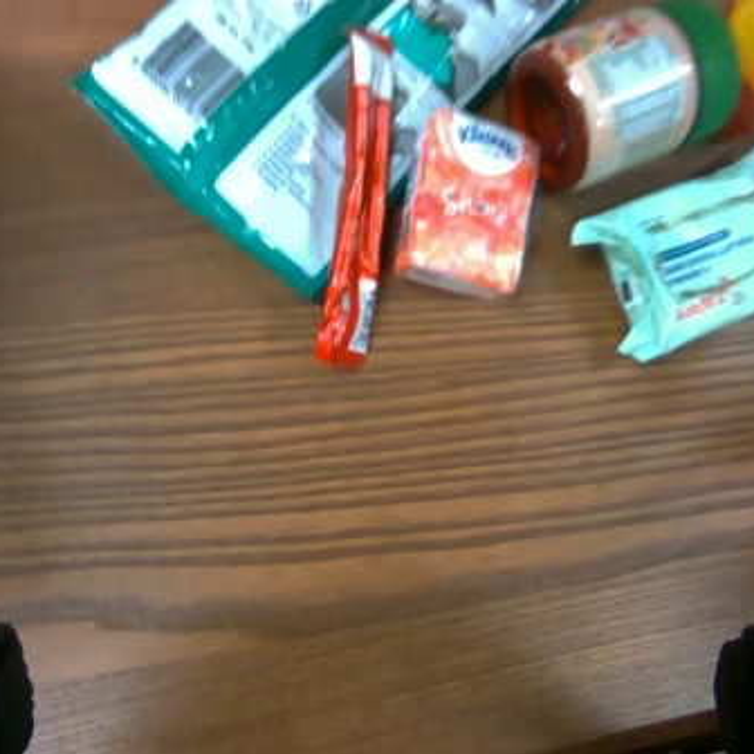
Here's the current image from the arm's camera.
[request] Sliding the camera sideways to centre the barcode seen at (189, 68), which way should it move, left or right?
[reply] left
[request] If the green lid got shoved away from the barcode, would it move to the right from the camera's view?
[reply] yes
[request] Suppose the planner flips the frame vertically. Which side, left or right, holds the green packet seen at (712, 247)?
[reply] right
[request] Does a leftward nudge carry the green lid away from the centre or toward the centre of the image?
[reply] toward the centre
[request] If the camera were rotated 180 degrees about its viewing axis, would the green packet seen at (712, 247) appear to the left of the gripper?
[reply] yes
